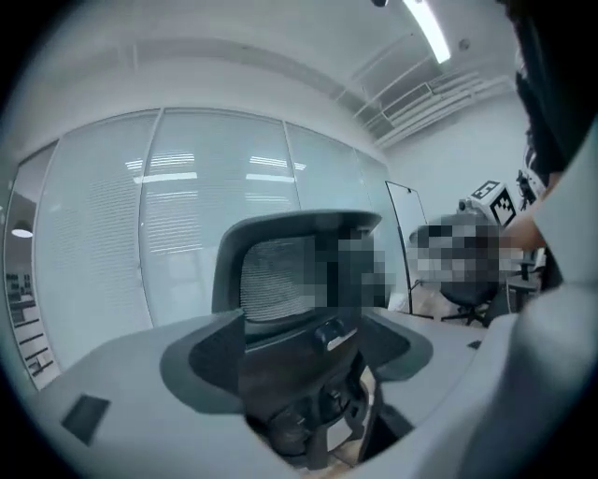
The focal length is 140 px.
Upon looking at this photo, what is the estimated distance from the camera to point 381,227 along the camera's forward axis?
1.611 m
